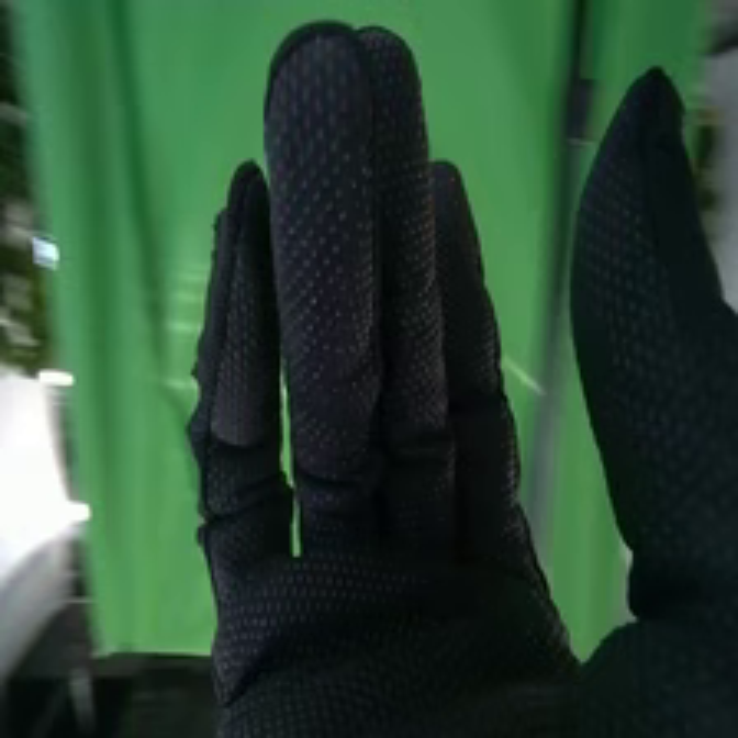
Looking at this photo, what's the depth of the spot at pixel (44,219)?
105.5 centimetres
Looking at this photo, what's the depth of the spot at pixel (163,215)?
110.6 centimetres
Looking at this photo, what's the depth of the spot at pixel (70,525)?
334.1 centimetres
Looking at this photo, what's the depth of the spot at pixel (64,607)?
324.6 centimetres
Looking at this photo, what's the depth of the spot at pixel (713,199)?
227.9 centimetres
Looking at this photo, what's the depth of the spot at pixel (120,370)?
115.2 centimetres
